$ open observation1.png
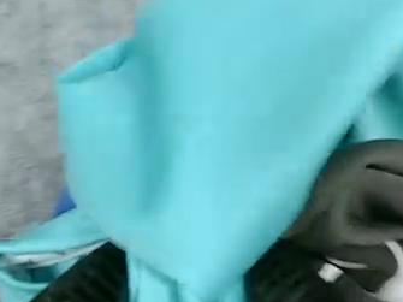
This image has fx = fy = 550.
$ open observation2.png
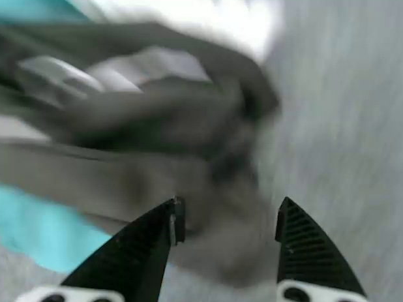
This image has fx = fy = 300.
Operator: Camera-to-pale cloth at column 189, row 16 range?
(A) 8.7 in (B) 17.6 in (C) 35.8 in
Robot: A
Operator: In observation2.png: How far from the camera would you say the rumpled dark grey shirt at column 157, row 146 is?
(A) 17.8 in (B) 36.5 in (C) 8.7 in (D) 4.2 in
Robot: C
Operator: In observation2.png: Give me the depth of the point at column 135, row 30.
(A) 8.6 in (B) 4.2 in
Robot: A
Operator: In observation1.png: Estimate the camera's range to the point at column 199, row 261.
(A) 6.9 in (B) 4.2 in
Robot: B
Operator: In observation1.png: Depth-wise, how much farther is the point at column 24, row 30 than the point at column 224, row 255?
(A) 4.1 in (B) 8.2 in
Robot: A
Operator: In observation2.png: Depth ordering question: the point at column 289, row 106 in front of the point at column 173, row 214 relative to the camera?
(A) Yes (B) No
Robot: B
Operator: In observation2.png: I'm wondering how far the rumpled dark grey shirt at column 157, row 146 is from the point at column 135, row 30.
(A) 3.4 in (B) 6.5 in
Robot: A
